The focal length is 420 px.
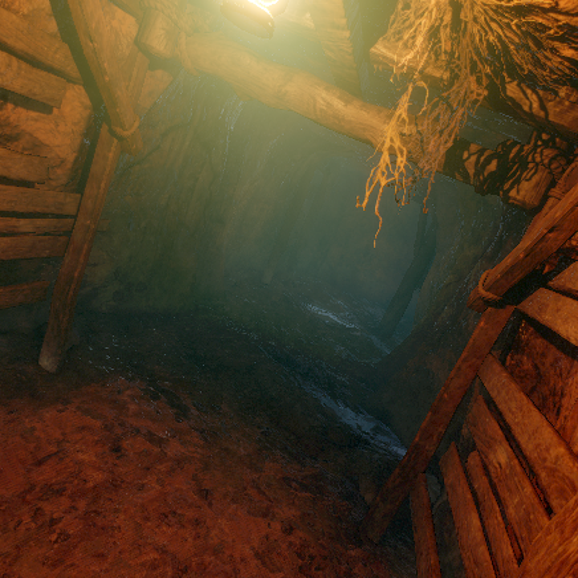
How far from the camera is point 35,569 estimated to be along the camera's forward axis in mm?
2798

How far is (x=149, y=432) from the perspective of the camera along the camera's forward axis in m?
4.46

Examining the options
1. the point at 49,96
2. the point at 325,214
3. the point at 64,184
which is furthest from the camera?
the point at 325,214

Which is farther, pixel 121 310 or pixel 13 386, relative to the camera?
pixel 121 310

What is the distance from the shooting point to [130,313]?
24.1 feet

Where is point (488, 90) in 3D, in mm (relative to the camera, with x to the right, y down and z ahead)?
(1460, -1436, 3197)

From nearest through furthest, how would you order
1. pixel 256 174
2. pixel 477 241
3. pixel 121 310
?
pixel 121 310, pixel 477 241, pixel 256 174

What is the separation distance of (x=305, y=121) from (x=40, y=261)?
7258 millimetres

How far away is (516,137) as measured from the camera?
5.12 m

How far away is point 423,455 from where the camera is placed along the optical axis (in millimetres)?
4018

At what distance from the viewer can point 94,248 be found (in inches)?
249

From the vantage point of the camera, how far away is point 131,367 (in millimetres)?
5864

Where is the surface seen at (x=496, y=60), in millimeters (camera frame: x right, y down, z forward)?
(1527, -1668, 3230)

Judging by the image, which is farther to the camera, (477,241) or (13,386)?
(477,241)

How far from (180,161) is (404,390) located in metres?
5.33

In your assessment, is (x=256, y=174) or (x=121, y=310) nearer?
(x=121, y=310)

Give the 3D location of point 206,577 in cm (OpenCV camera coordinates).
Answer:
(-67, 234, 328)

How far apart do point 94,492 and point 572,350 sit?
4.07 metres

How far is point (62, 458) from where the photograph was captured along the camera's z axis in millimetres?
3760

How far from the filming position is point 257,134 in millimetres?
9460

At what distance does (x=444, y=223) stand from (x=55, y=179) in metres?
9.12

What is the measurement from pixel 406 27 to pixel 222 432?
450 centimetres

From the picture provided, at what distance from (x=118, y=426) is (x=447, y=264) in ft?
25.6
